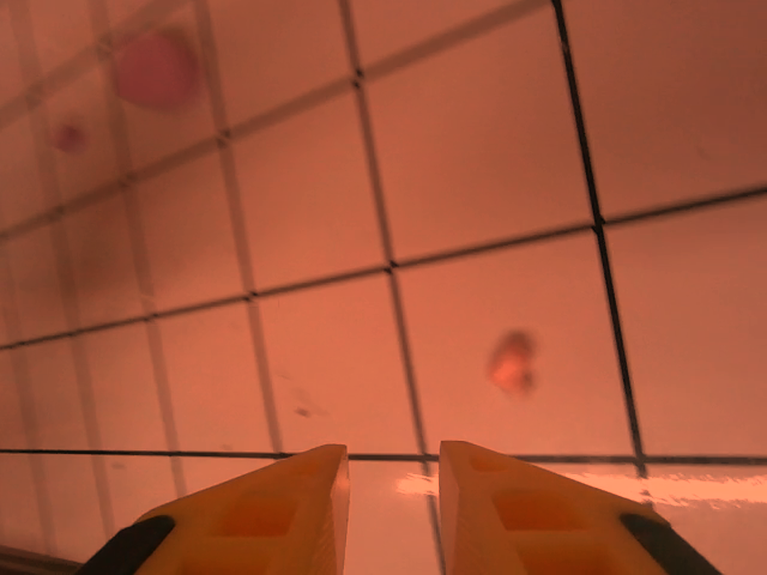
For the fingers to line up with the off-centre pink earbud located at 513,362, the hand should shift 5.8 cm right.
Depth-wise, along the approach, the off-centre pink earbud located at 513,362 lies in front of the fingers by 11.3 cm.
